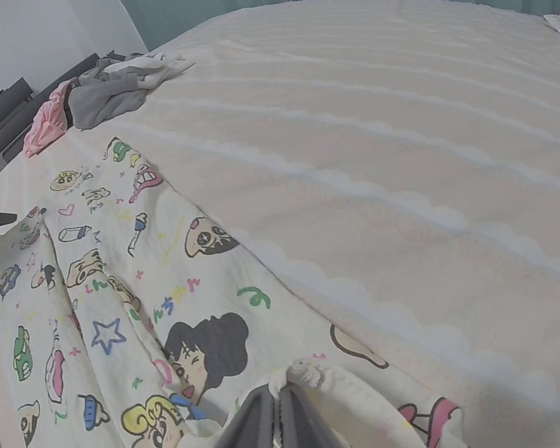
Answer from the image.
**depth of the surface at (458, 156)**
Approximately 0.180 m.

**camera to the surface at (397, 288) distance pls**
It's 0.130 m away.

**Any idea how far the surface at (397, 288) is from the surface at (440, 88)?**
I'd say 0.252 m.

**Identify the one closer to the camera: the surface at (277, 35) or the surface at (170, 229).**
That would be the surface at (170, 229).

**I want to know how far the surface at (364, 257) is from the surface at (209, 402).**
About 0.114 m, straight-line.

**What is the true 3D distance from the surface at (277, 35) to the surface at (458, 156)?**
Approximately 0.548 m.

